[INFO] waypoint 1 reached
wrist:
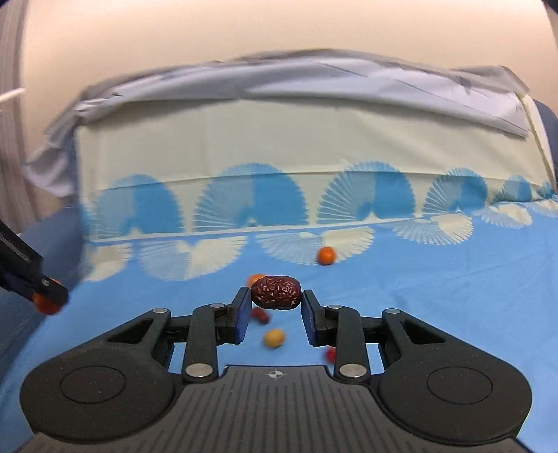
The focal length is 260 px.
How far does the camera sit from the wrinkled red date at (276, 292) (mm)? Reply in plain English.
The depth is 135 mm.
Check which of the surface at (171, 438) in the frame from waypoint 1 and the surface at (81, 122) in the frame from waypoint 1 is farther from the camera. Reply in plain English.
I think the surface at (81, 122) in the frame from waypoint 1.
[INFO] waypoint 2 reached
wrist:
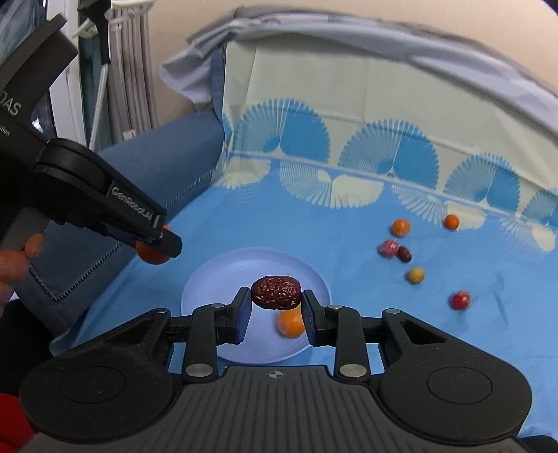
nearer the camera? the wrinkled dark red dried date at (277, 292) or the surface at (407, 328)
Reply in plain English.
Closer: the surface at (407, 328)
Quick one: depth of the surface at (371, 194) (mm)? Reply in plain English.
The surface at (371, 194) sits about 599 mm away.
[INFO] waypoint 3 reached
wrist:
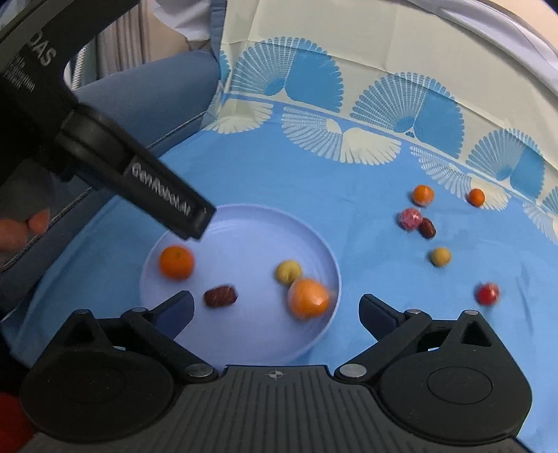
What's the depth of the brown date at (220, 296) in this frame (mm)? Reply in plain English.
Close to 236 mm.
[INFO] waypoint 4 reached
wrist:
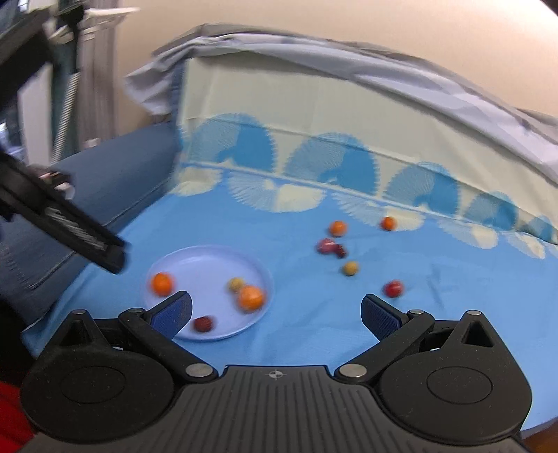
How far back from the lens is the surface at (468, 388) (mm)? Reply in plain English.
Depth: 41 mm.
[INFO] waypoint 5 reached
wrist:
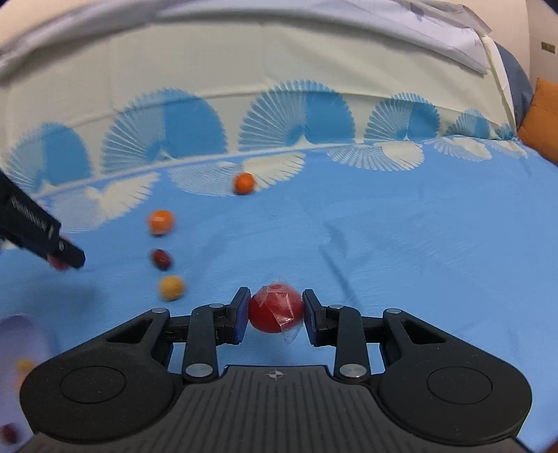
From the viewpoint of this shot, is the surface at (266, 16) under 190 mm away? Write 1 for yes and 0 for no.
0
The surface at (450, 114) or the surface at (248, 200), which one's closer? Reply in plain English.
the surface at (248, 200)
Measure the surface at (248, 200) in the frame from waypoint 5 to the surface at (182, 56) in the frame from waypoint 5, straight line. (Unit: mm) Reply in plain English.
Roughly 341 mm.
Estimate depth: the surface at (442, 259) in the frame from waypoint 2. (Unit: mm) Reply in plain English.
411 mm from the camera.
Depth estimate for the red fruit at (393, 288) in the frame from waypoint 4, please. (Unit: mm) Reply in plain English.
Approximately 410 mm.
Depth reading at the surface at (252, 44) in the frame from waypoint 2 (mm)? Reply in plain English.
About 583 mm.
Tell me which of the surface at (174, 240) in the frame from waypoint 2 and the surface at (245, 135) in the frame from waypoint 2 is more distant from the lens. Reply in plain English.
The surface at (245, 135) in the frame from waypoint 2 is further.
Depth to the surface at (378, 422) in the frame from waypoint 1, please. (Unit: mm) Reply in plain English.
Maybe 39 mm.
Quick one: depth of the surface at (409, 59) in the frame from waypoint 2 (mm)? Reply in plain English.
About 480 mm.
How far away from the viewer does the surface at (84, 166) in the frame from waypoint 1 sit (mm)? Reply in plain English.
569 mm, roughly.
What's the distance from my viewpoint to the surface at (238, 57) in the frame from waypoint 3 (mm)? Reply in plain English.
About 502 mm from the camera.
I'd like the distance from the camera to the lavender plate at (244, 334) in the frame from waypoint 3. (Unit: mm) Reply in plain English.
Approximately 223 mm.
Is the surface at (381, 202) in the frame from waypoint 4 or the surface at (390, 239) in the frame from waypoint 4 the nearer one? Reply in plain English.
The surface at (390, 239) in the frame from waypoint 4 is nearer.
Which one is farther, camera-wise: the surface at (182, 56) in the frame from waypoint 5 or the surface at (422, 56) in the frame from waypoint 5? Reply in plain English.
It would be the surface at (422, 56) in the frame from waypoint 5.
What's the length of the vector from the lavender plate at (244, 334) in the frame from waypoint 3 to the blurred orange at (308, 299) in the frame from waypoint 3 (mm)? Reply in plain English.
It comes to 67 mm.
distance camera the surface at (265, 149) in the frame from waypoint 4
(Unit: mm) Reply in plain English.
It's about 713 mm away.
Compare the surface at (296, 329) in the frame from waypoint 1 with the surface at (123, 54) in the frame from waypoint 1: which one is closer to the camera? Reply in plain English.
The surface at (296, 329) in the frame from waypoint 1 is closer.
